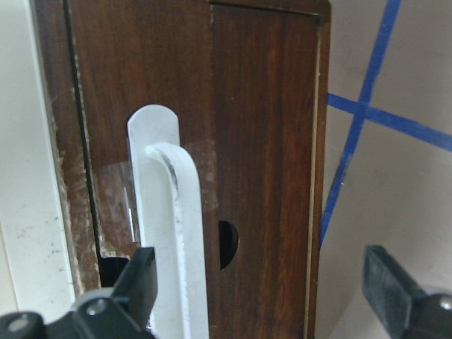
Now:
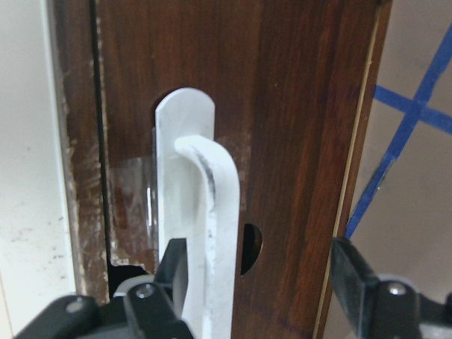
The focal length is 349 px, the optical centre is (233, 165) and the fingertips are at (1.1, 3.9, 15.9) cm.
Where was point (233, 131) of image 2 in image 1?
[197, 138]
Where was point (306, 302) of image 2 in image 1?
[291, 297]
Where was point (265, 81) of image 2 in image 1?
[222, 96]
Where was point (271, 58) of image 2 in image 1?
[224, 77]
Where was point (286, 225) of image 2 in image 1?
[260, 221]
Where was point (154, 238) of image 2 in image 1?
[136, 232]
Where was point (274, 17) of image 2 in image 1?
[223, 43]
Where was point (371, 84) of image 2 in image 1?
[323, 93]
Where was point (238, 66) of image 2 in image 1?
[195, 85]
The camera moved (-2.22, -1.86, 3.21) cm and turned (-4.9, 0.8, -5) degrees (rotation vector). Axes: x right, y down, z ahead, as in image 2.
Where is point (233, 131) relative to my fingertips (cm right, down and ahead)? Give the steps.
Match in image 1: (197, 138)
Lens distortion: small
With the camera's turn undone = (197, 138) rotated by (4.9, -0.8, 5) degrees = (195, 104)
Parallax in x = 195 - 233 = -38 px
Pixels from centre = 195 - 233 = -38 px
Depth = (focal length * move right - pixels from centre * move ahead) / parallax = (349 * (-2.22) - (-38) * 3.21) / (-38) = (-774.78 - (-121.98)) / (-38) = -652.8 / (-38) = 17.2 cm
Right of the camera = (x - centre x) * depth / focal length = (233 - 233) * 17.2 / 349 = 0.0 cm
Down from the camera = (y - centre y) * depth / focal length = (131 - 165) * 17.2 / 349 = -1.7 cm
From the fingertips = (right, down, depth) - fingertips = (0.0, -1.7, 17.2) - (1.1, 3.9, 15.9) = (-1.1, -5.6, 1.3) cm
Between the fingers? no
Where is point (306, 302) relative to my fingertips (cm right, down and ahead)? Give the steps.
Match in image 1: (291, 297)
Lens distortion: small
With the camera's turn undone = (291, 297) rotated by (4.9, -0.8, 5) degrees = (274, 268)
Parallax in y = 268 - 302 = -34 px
Pixels from centre = 268 - 165 = 103 px
Depth = (focal length * move down - pixels from centre * move ahead) / parallax = (349 * (-1.86) - 103 * 3.21) / (-34) = (-649.14 - 330.63) / (-34) = -979.77 / (-34) = 28.8 cm
Right of the camera = (x - centre x) * depth / focal length = (306 - 233) * 28.8 / 349 = 6.0 cm
Down from the camera = (y - centre y) * depth / focal length = (302 - 165) * 28.8 / 349 = 11.3 cm
From the fingertips = (right, down, depth) - fingertips = (6.0, 11.3, 28.8) - (1.1, 3.9, 15.9) = (4.9, 7.4, 12.9) cm
Between the fingers? no
